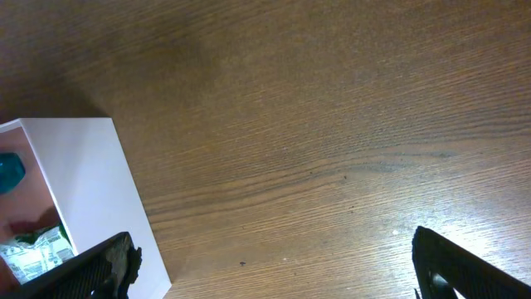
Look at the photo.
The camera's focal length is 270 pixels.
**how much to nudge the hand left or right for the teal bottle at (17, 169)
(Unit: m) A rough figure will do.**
Left: 0.26 m.

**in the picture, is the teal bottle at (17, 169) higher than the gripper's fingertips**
Yes.

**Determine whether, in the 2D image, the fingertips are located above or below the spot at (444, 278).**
Above.

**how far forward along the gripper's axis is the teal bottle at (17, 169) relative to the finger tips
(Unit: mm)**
174 mm.

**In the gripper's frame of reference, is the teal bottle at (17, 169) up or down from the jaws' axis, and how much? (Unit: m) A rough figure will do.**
Down: 0.07 m.

